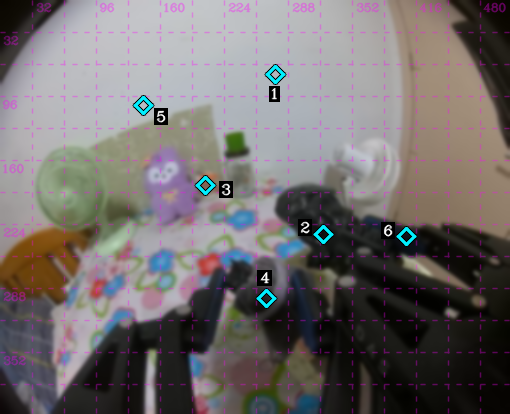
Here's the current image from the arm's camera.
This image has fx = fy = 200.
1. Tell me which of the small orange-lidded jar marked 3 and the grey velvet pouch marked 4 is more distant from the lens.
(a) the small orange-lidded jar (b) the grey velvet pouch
a
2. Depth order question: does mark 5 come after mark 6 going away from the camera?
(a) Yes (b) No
a
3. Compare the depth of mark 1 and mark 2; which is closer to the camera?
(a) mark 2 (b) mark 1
a
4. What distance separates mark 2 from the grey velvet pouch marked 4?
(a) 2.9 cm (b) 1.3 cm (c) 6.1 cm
c
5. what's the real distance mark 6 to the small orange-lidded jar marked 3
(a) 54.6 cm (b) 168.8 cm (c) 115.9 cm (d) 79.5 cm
a
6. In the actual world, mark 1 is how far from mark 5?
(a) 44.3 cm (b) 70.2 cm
a
